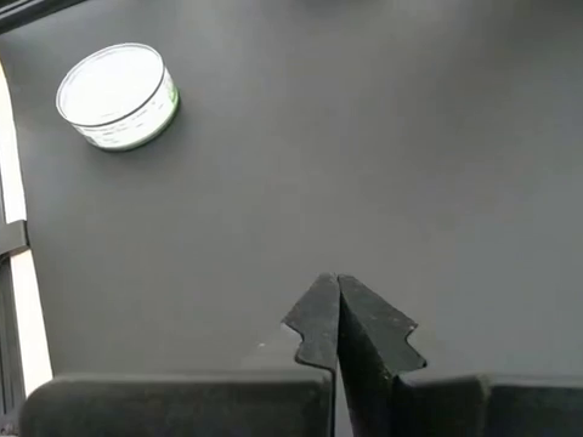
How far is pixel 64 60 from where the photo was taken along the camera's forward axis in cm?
37.6

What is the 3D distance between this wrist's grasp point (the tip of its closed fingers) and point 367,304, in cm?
2.4

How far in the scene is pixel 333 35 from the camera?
1.080ft

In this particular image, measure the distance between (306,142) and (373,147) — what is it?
0.155 feet

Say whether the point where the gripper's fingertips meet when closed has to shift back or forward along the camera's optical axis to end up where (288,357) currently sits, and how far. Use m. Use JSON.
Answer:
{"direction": "back", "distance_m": 0.047}

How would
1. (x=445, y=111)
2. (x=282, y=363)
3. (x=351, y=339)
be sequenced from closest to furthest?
(x=282, y=363) < (x=351, y=339) < (x=445, y=111)

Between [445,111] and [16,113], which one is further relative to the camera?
[16,113]

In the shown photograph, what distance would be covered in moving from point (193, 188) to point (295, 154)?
76mm

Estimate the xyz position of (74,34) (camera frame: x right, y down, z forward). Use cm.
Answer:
(-21.4, -18.2, 39.2)

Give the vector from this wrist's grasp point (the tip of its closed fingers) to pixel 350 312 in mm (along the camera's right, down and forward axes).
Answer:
(0, 1, -26)

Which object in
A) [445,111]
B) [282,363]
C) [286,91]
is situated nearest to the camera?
[282,363]

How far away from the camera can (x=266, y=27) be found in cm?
34.9

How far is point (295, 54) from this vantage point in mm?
327

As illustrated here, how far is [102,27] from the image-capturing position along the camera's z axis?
391mm

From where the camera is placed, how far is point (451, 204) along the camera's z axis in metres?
0.240

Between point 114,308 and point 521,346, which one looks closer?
point 521,346

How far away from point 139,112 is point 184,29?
0.127 metres

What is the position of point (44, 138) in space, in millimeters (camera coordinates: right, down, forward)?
(-207, -67, 332)

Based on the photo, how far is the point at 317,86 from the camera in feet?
1.001

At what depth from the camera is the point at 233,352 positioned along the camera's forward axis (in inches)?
8.71

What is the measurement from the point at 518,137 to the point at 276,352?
0.253 meters

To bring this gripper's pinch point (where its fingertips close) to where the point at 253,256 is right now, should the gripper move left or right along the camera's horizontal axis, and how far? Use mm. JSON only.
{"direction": "left", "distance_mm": 37}

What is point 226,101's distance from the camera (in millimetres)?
315

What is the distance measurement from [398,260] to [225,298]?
10.5 centimetres

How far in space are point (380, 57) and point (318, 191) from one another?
12.9 centimetres

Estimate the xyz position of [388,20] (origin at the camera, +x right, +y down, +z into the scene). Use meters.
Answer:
(0.081, -0.166, 0.327)
